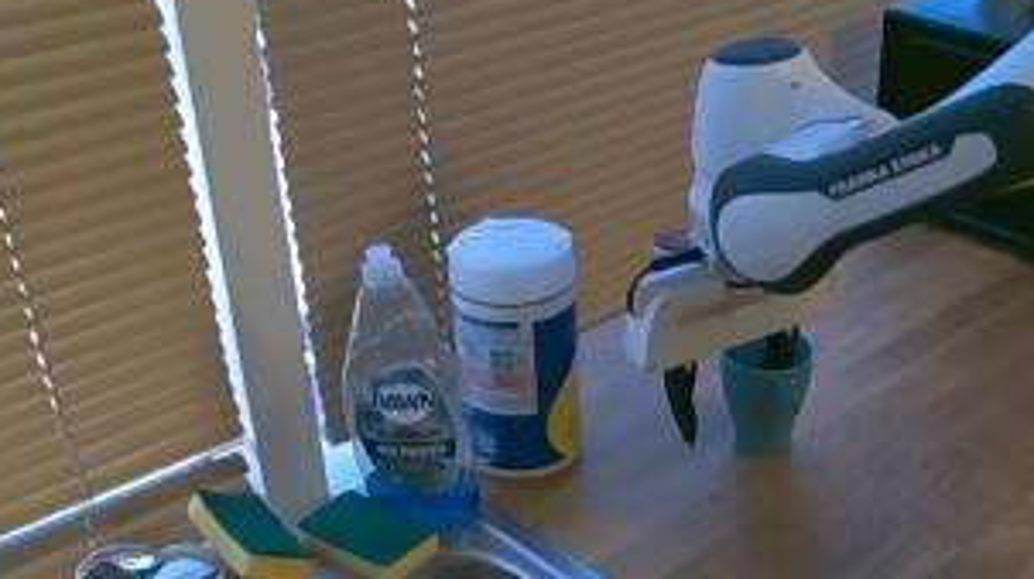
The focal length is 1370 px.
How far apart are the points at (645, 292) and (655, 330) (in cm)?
3.1
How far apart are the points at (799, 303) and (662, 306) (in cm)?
14.2
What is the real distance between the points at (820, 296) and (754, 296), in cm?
6.9
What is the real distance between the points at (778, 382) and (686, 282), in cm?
17.1
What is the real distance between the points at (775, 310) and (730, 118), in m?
0.198
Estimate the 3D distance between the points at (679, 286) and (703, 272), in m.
0.028
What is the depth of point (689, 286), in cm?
107.4
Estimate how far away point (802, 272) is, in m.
0.920
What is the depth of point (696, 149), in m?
1.038
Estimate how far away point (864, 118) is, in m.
0.979
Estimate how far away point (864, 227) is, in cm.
88.2
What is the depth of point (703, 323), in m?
1.103
